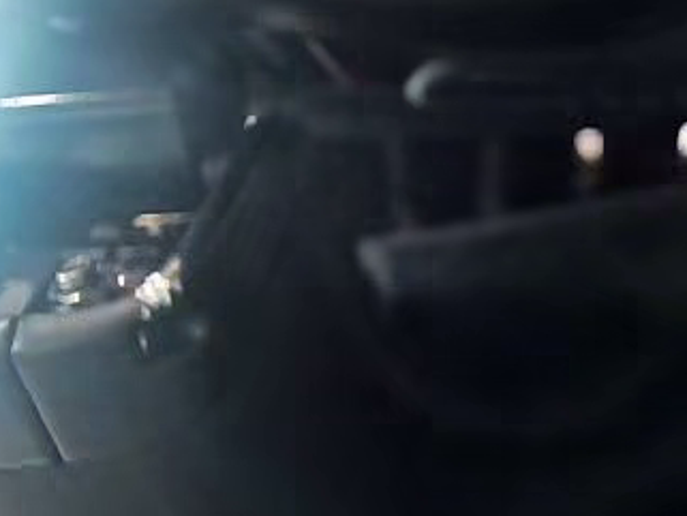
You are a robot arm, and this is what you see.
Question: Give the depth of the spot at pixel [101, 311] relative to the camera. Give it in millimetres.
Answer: 46 mm.

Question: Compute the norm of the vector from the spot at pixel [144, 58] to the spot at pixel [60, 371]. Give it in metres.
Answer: 0.023 m.

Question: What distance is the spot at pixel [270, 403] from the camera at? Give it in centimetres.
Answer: 5.5 cm.

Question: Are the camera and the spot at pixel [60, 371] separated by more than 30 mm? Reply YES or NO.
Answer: YES.

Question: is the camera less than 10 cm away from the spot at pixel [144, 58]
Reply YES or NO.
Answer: YES.

